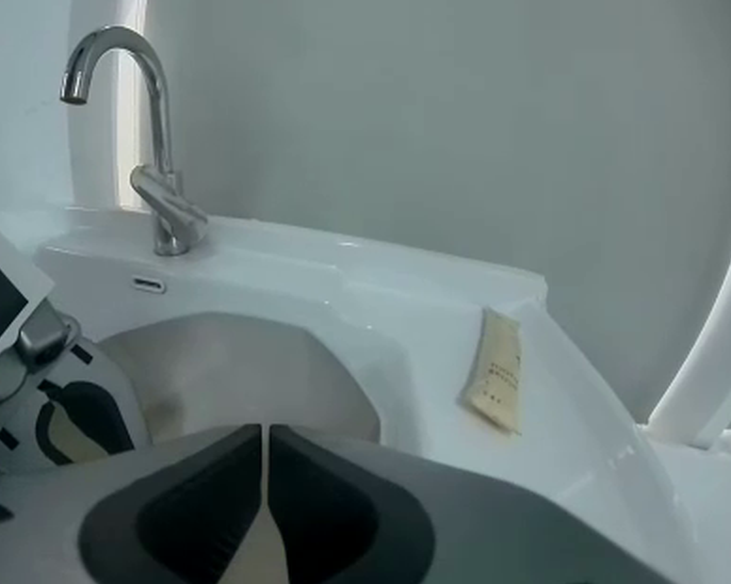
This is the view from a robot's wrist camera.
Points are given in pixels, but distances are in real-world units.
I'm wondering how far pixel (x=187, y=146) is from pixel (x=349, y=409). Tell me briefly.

Roughly 51.2cm.

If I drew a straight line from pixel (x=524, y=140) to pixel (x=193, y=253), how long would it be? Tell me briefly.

~54.7cm

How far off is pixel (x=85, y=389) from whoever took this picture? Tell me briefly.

I'd say 10.9cm.

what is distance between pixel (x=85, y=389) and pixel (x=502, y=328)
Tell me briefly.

Estimated: 38.0cm.

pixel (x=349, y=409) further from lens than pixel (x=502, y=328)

Nope.

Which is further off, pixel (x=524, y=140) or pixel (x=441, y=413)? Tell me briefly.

Pixel (x=524, y=140).

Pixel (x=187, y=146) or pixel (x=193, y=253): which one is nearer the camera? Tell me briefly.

Pretty sure it's pixel (x=193, y=253).

